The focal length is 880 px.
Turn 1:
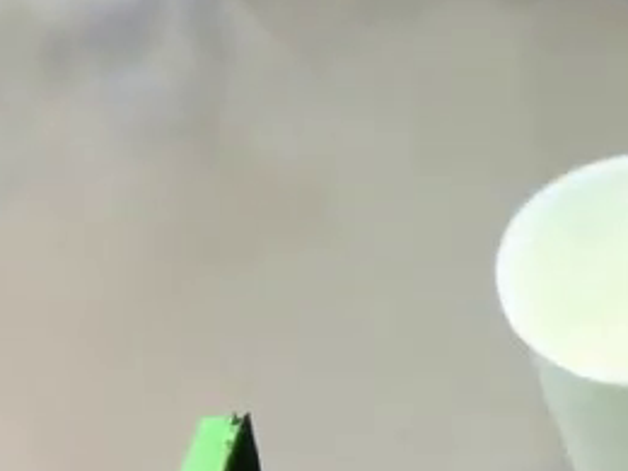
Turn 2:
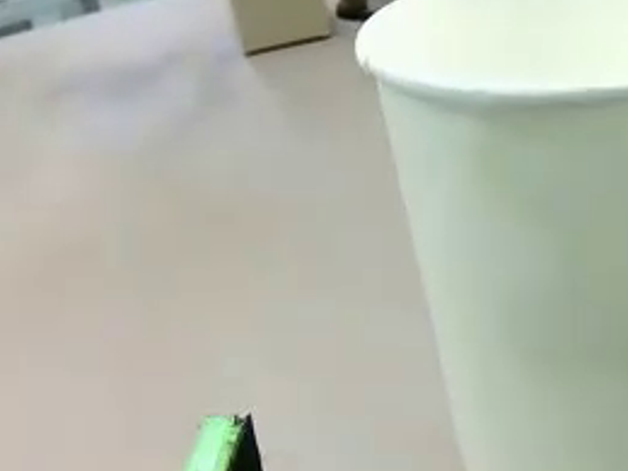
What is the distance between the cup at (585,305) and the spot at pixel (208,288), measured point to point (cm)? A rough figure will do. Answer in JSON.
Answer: {"answer_cm": 30}
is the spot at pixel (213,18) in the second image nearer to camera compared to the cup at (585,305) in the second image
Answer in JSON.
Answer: {"answer": false}
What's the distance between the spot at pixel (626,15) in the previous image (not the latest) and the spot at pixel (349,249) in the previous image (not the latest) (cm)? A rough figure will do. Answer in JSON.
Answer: {"answer_cm": 27}
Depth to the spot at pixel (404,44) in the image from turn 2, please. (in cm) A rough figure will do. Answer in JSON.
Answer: {"answer_cm": 18}
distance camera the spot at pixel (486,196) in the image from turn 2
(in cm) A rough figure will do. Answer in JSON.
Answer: {"answer_cm": 15}
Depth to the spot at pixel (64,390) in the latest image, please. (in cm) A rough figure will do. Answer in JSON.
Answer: {"answer_cm": 37}
